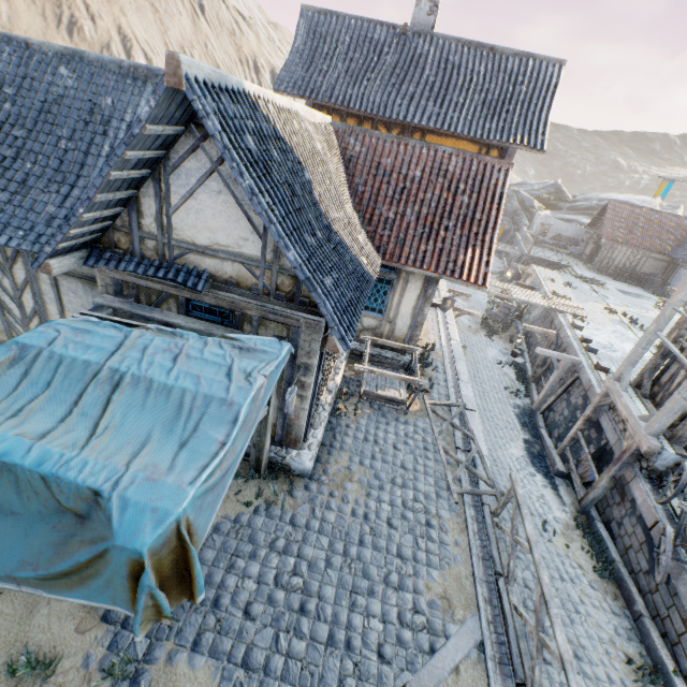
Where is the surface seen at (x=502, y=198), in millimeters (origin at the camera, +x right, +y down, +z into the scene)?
(4608, -4205, 9930)

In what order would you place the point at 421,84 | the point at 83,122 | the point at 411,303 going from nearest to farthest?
the point at 83,122 < the point at 411,303 < the point at 421,84

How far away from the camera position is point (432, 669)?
4.84m

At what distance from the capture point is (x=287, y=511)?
21.0ft

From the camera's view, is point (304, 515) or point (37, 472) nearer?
point (37, 472)

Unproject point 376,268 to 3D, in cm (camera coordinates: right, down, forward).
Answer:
(82, -186, 855)

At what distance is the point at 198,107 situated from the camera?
154 inches

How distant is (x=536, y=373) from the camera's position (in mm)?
17859

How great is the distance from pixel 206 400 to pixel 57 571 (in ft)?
6.27

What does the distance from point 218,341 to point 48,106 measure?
5.93 metres

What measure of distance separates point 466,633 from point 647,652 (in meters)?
5.22

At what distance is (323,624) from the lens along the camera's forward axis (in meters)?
5.05

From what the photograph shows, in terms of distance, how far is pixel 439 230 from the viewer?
32.1 feet

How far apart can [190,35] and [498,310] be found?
65881 millimetres

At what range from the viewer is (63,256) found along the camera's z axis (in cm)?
552

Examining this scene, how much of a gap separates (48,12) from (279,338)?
212 feet

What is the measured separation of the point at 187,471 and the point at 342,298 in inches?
132

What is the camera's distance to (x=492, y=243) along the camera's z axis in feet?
31.8

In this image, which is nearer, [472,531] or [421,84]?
[472,531]

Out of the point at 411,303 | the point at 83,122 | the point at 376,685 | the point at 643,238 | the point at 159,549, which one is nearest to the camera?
the point at 159,549

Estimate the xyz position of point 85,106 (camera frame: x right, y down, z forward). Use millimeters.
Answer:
(-4818, -4417, 6410)

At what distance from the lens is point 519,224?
1769 inches

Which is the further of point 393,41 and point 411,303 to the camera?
point 393,41
